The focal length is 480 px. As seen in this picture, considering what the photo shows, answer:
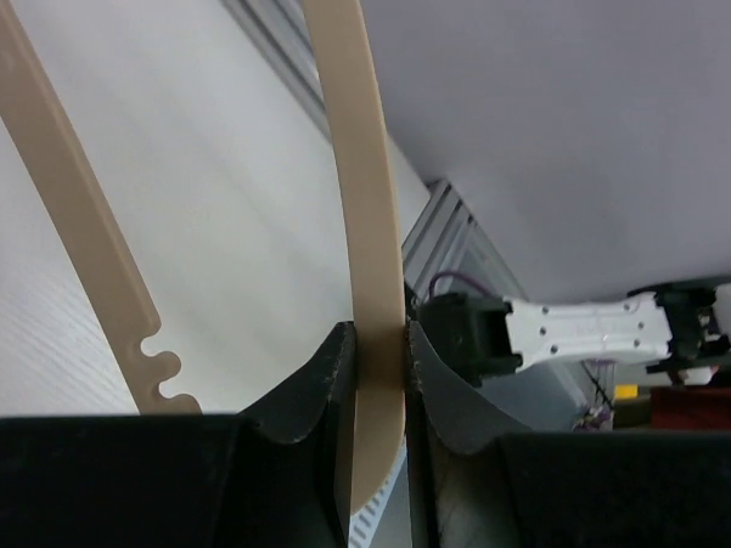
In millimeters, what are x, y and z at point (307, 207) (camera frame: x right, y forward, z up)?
(-59, 487, 68)

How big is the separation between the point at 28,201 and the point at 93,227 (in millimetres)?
220

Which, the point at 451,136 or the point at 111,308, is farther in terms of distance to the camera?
the point at 451,136

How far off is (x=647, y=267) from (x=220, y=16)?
2.055 feet

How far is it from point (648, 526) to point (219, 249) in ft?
1.31

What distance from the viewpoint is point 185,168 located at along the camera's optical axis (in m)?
0.40

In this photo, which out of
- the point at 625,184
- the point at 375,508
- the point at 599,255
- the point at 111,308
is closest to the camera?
the point at 111,308

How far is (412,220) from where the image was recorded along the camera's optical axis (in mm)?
611

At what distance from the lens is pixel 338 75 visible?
0.12m

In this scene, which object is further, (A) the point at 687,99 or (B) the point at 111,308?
(A) the point at 687,99

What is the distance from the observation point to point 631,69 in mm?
501

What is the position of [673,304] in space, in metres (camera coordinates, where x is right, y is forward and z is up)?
(0.309, 0.467, -0.030)

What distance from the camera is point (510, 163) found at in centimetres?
63.1

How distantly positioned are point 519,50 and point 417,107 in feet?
0.48

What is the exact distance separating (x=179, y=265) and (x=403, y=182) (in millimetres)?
330

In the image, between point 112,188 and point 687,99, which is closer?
point 112,188

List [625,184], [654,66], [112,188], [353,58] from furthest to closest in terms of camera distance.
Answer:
[625,184] > [654,66] > [112,188] > [353,58]

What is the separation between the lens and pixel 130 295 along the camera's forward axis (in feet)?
0.50

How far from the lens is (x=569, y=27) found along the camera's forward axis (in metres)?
0.50

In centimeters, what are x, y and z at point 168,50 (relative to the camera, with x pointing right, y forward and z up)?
(-17.3, 41.5, 19.6)

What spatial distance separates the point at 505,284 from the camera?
0.73 meters

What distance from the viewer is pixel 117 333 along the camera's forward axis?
0.509 feet

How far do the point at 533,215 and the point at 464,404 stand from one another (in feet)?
2.09
